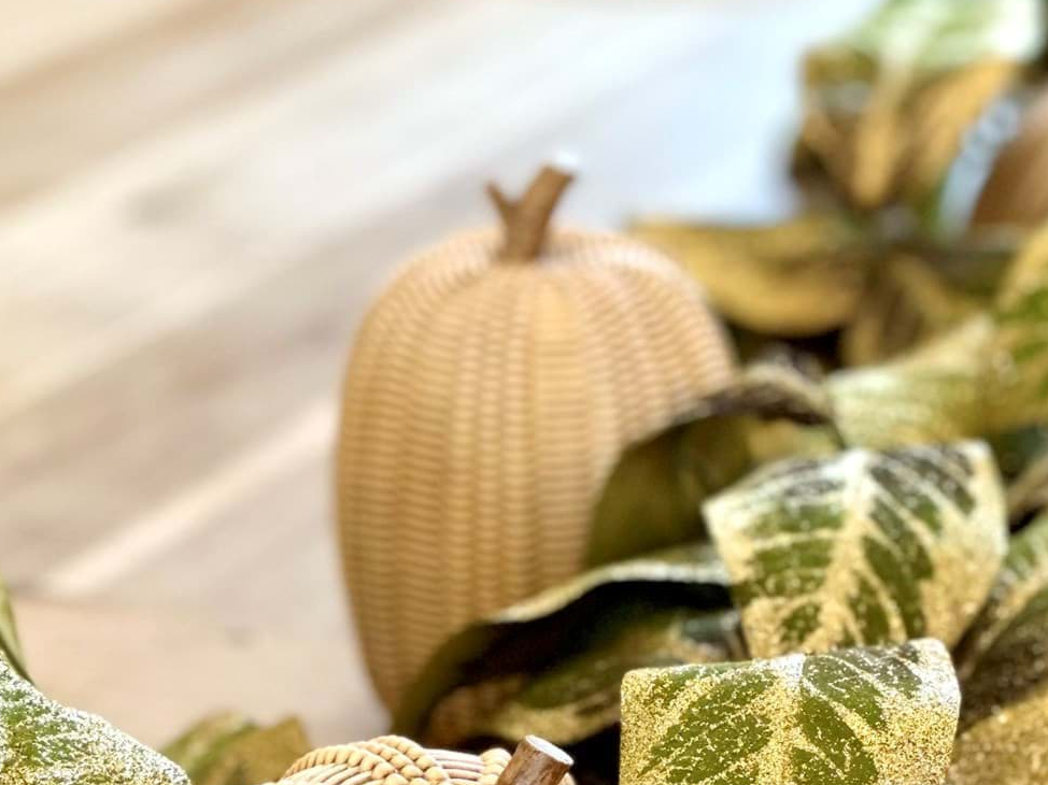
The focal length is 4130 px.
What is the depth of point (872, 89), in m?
1.233
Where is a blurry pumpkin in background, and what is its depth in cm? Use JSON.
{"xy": [501, 416], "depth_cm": 94.1}
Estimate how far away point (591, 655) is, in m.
0.871
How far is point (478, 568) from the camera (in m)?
0.953
